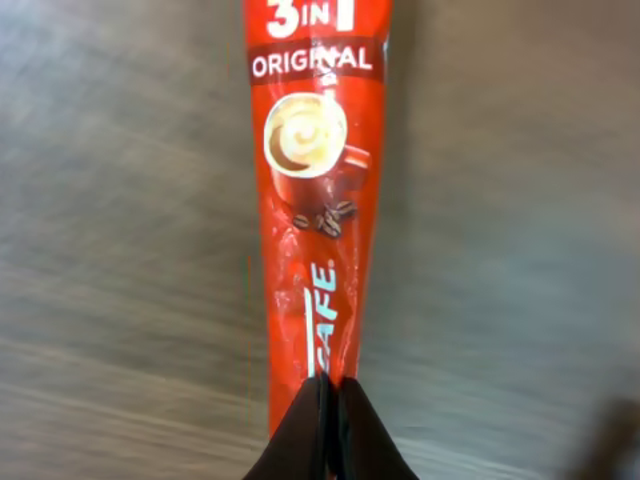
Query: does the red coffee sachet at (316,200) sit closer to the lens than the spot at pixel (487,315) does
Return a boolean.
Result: true
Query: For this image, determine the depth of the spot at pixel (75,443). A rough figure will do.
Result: 5 inches
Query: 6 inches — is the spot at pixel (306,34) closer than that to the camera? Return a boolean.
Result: true
